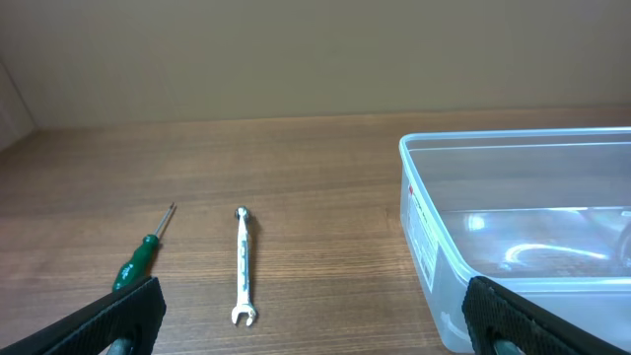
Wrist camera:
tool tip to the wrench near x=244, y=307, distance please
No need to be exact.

200 millimeters

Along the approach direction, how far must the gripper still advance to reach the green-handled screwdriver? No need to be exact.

156 millimeters

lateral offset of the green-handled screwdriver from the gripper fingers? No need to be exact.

left 171 millimeters

